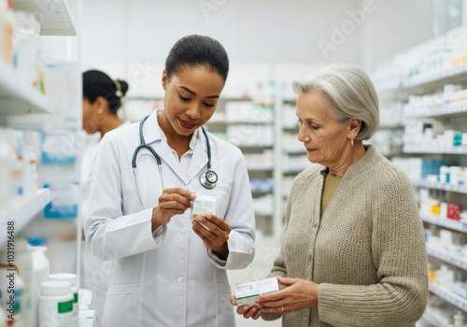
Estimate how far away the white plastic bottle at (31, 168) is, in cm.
141.6
